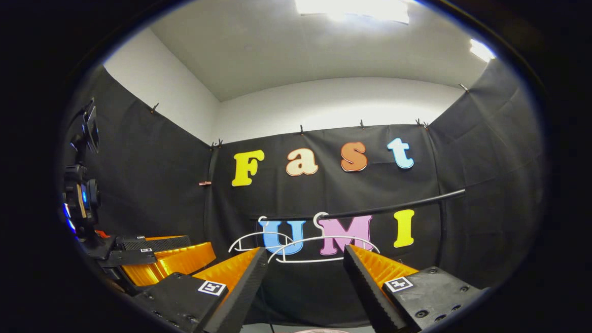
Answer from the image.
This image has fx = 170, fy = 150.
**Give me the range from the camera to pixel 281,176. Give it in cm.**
117.5 centimetres

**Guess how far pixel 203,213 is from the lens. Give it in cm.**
109.4 centimetres

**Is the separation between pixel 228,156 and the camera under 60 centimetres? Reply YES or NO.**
NO

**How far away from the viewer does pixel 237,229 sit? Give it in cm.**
106.7 centimetres

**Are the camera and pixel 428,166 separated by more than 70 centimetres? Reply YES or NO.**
YES

